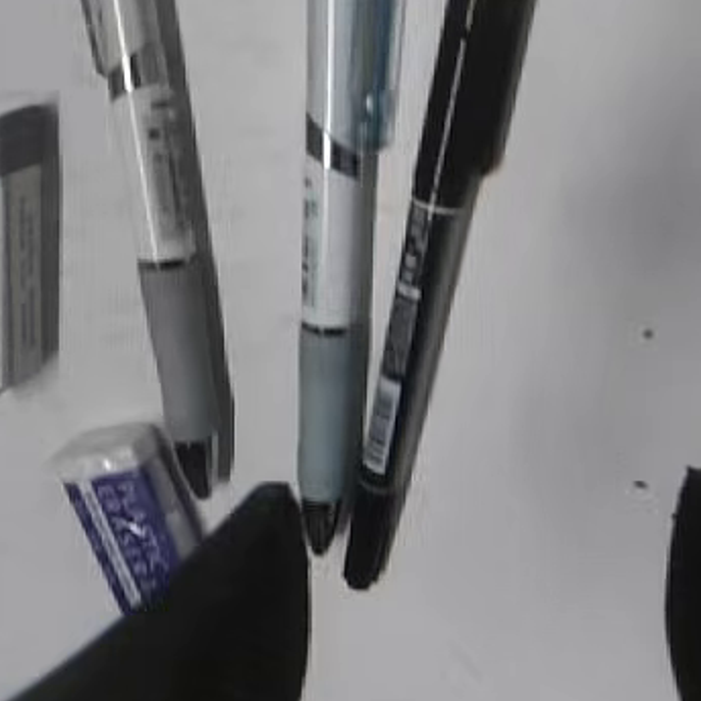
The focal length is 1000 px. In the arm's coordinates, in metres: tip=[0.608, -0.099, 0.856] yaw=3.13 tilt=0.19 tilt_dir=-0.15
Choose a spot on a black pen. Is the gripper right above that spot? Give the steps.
Black pen: at (445, 223)
Where the gripper would land: (561, 313)
Error right in the image ≈ -0.021 m
Error up in the image ≈ 0.019 m
Image right, in the arm's axes = (cos(yaw), sin(yaw)) = (cos(3.13), sin(3.13)) = (-1.000, 0.012)
Image up, in the arm's axes = (-sin(yaw), cos(yaw)) = (-0.012, -1.000)
Move = error right * image right + error up * image up = -0.021 * (-1.000, 0.012) + 0.019 * (-0.012, -1.000) = (0.021, -0.019) m
New position = tip + move = (0.608, -0.099) + (0.021, -0.019) = (0.629, -0.118) m
Distance to move = sqrt(0.021^2 + (-0.019)^2) = 0.028 m
Lined up (within 0.02 m)? 0.028 >= 0.02, so no
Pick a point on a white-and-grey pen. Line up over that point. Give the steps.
White-and-grey pen: at (159, 180)
Where the gripper would land: (561, 313)
Error right in the image ≈ -0.075 m
Error up in the image ≈ 0.025 m
Image right, in the arm's axes = (cos(yaw), sin(yaw)) = (cos(3.13), sin(3.13)) = (-1.000, 0.012)
Image up, in the arm's axes = (-sin(yaw), cos(yaw)) = (-0.012, -1.000)
Move = error right * image right + error up * image up = -0.075 * (-1.000, 0.012) + 0.025 * (-0.012, -1.000) = (0.075, -0.026) m
New position = tip + move = (0.608, -0.099) + (0.075, -0.026) = (0.683, -0.125) m
Distance to move = sqrt(0.075^2 + (-0.026)^2) = 0.079 m
Lined up to begin with (within 0.02 m)? 0.079 >= 0.02, so no
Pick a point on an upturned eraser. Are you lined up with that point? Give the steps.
Upturned eraser: at (13, 251)
Where the gripper would land: (561, 313)
Error right in the image ≈ -0.105 m
Error up in the image ≈ 0.011 m
Image right, in the arm's axes = (cos(yaw), sin(yaw)) = (cos(3.13), sin(3.13)) = (-1.000, 0.012)
Image up, in the arm's axes = (-sin(yaw), cos(yaw)) = (-0.012, -1.000)
Move = error right * image right + error up * image up = -0.105 * (-1.000, 0.012) + 0.011 * (-0.012, -1.000) = (0.105, -0.012) m
New position = tip + move = (0.608, -0.099) + (0.105, -0.012) = (0.713, -0.111) m
Distance to move = sqrt(0.105^2 + (-0.012)^2) = 0.106 m
Lined up (within 0.02 m)? 0.106 >= 0.02, so no
